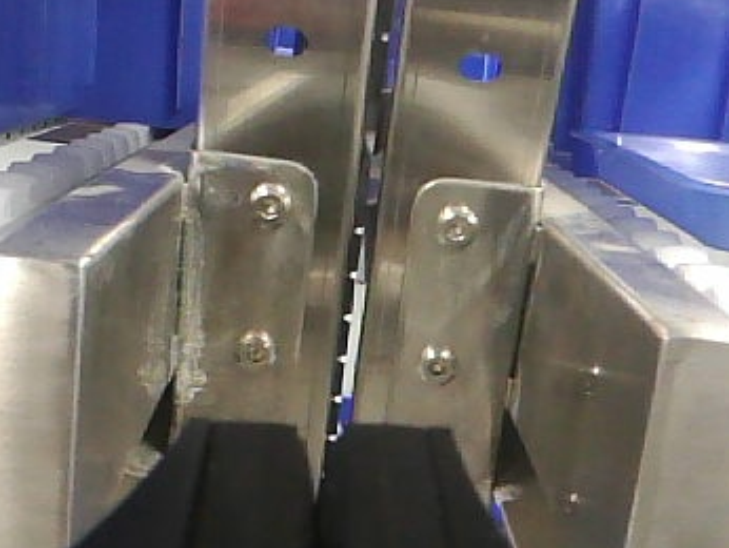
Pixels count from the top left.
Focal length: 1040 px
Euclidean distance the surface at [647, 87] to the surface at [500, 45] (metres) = 0.437
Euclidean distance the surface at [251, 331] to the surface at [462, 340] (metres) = 0.068
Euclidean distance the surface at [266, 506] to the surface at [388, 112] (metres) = 0.235
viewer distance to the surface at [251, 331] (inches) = 13.1
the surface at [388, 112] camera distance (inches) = 12.6
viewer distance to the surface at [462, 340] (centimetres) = 33.9
